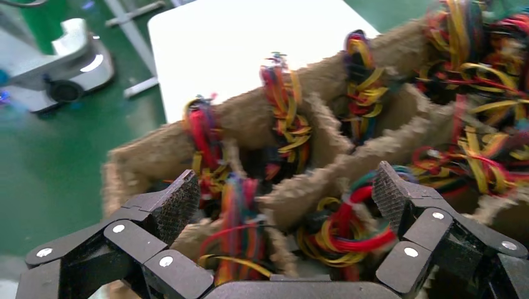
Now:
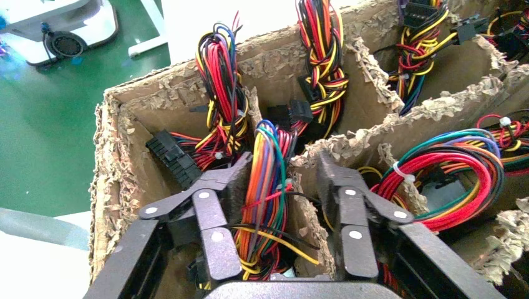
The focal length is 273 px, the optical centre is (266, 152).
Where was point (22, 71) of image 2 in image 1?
[24, 119]
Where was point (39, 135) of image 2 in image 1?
[40, 180]
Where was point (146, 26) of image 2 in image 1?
[141, 68]
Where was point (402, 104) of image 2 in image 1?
[349, 146]
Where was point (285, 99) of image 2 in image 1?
[261, 144]
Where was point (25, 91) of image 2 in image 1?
[26, 137]
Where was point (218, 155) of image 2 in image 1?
[206, 197]
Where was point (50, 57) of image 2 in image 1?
[50, 104]
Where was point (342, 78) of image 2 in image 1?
[304, 125]
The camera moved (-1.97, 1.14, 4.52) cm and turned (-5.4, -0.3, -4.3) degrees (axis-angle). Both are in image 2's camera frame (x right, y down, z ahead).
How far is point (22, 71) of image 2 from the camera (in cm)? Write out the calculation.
Match in image 1: (24, 119)
Lens distortion: small
Corrected for the turn = (24, 119) rotated by (5.4, 0.3, 4.3) degrees = (26, 74)
Parallax in x = 26 - 22 = 4 px, too small to triangulate
Depth by eye ≈ 192.4 cm
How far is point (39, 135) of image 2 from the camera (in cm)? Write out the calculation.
Match in image 1: (40, 180)
Lens distortion: small
Corrected for the turn = (40, 180) rotated by (5.4, 0.3, 4.3) degrees = (42, 137)
Parallax in x = 42 - 39 = 3 px, too small to triangulate
Depth by eye ≈ 161.3 cm
